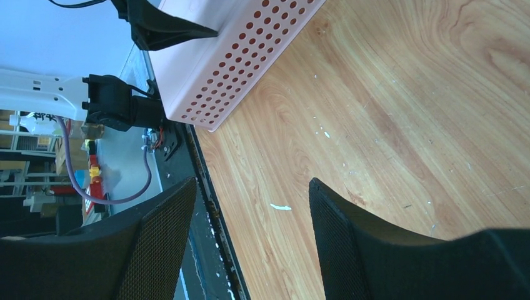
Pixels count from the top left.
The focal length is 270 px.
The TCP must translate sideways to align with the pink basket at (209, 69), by 0.06m left.
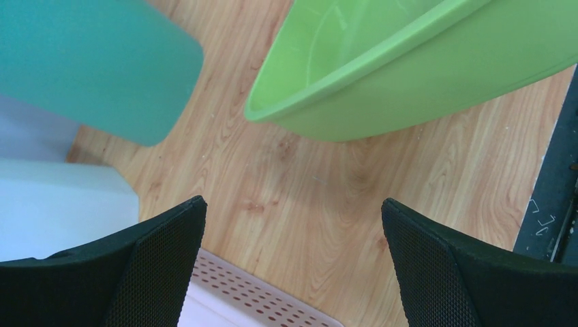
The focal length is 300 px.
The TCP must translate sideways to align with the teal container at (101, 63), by 0.23m left.
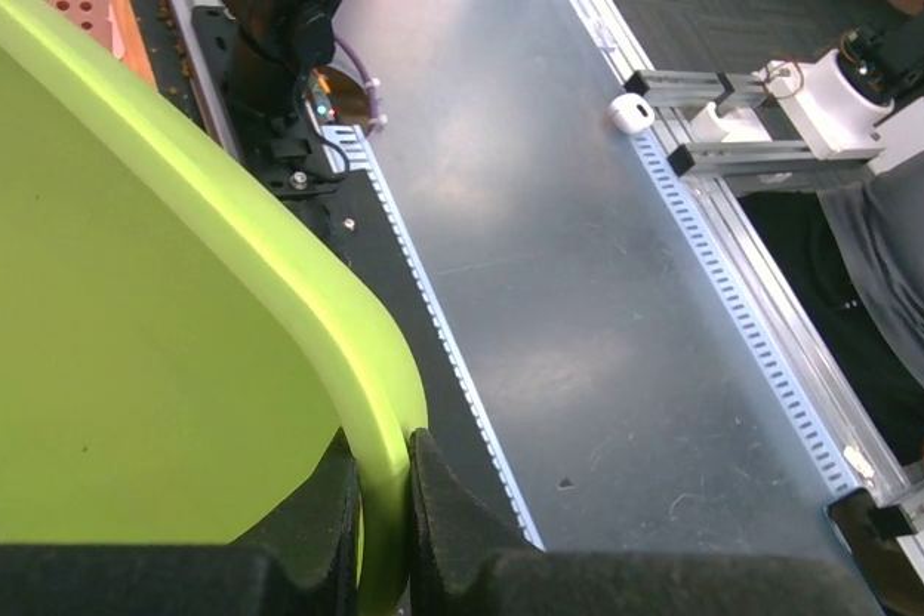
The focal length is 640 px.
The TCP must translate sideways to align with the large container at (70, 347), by 0.10m left.
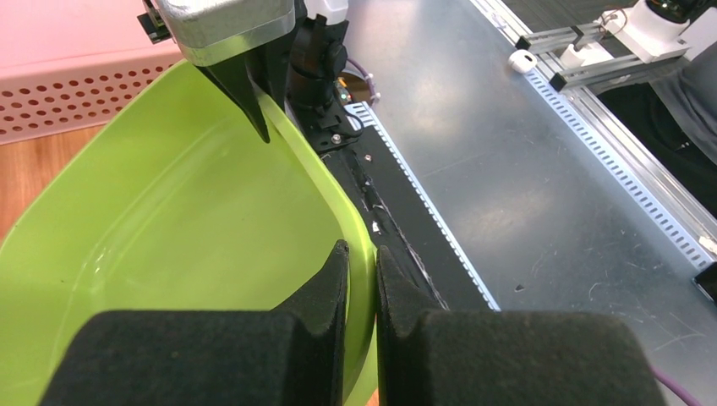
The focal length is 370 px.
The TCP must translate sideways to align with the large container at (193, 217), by 0.11m left.
